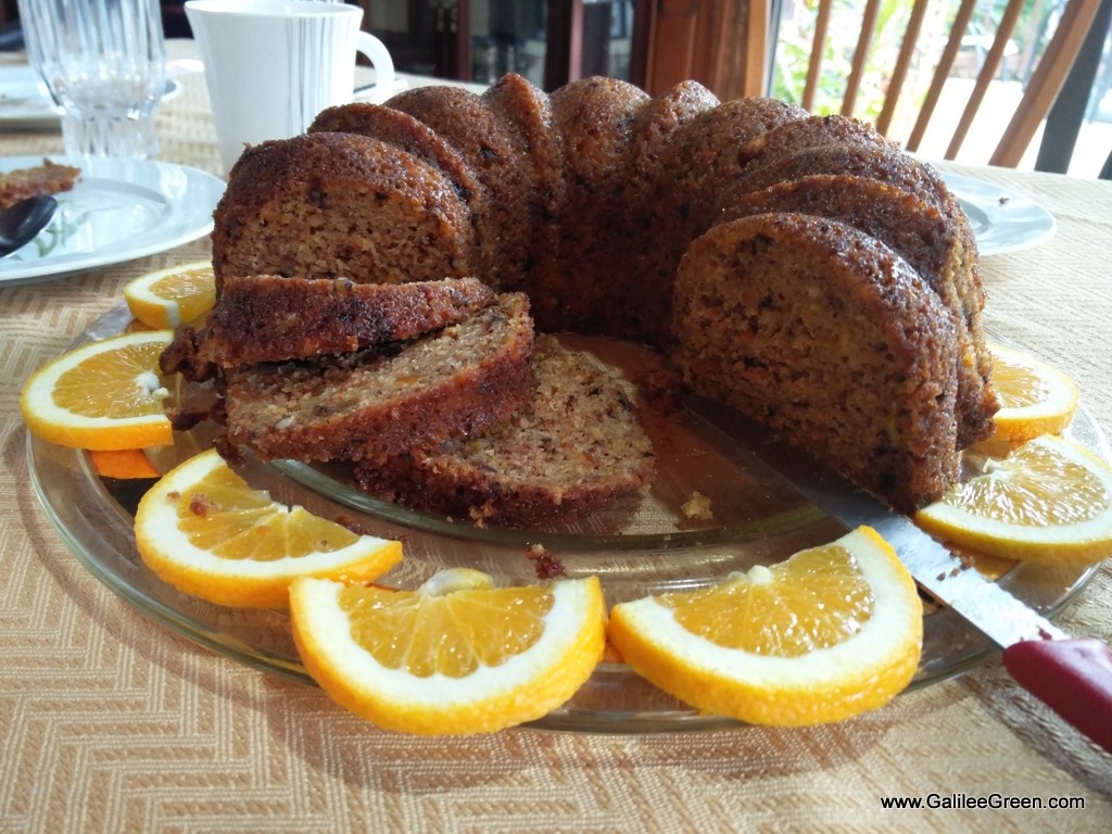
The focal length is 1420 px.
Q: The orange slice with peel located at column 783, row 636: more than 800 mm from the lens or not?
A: No.
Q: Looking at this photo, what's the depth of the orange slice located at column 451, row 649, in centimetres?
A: 32.9 cm.
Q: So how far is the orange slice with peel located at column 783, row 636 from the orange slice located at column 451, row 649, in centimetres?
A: 7.8 cm.
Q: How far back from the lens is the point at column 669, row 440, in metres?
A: 0.454 m.
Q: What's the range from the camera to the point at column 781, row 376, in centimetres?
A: 43.9 cm.
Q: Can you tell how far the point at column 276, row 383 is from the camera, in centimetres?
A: 43.0 cm.
